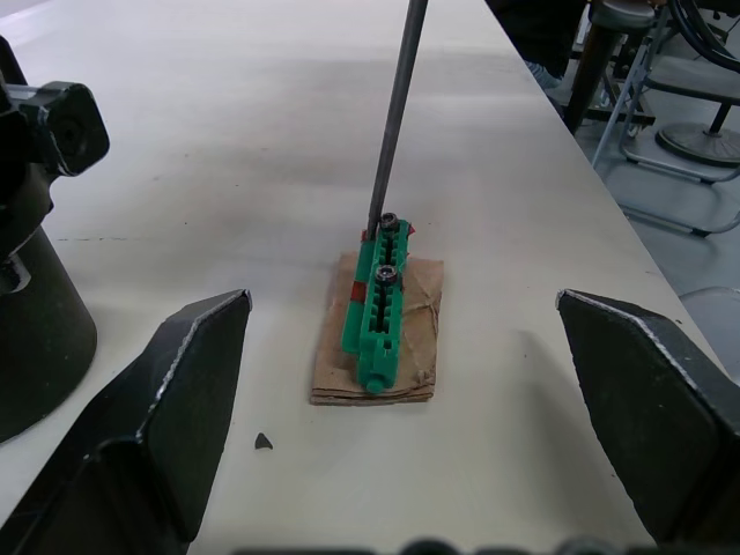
Camera-wise, the small green screw holder seen at (379, 303) or the surface at (457, 133), which is closer?
=> Closer: the small green screw holder seen at (379, 303)
Range to the surface at (450, 150) in centimetres?
=> Estimated at 19.7 cm.
Depth reading at the surface at (279, 355) in centimetres?
=> Approximately 11.1 cm.
What's the camera's distance to the surface at (187, 153) in centimetres?
=> It's 19.2 cm away.
Find the real distance, not the image one, between the small green screw holder seen at (379, 303) and the surface at (319, 538). Give it in centimetres.
=> About 4.9 cm.
Estimate the distance between the camera and the surface at (228, 433). Give it in centimetres.
=> 9.6 cm.
